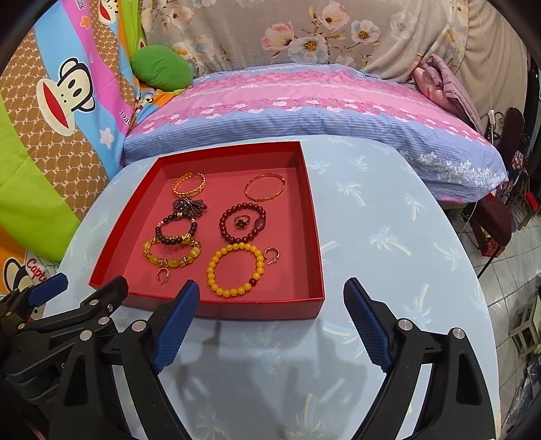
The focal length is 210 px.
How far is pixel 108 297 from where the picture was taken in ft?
0.330

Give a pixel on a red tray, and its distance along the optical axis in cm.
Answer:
(237,308), 15.4 cm

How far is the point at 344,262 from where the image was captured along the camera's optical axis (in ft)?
0.702

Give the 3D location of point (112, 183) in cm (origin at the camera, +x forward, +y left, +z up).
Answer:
(38.4, 37.6, 10.5)

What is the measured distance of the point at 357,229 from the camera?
23.9 centimetres

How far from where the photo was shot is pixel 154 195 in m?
0.300

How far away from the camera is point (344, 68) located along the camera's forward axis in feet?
2.567

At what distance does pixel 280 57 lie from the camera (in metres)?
0.869

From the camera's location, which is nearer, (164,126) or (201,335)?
(201,335)

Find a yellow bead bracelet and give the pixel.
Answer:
[236,271]

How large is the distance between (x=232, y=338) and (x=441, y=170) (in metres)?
0.594

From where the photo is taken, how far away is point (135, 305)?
18.2 cm

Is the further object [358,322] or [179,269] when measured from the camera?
[179,269]

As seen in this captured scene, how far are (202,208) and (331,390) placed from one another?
26.4cm

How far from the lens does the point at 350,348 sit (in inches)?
6.15

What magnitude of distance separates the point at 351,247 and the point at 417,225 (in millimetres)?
110

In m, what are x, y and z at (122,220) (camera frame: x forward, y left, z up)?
(0.225, 0.197, 0.010)

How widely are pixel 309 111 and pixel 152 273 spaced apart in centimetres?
44.6

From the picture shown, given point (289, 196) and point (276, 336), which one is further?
point (289, 196)
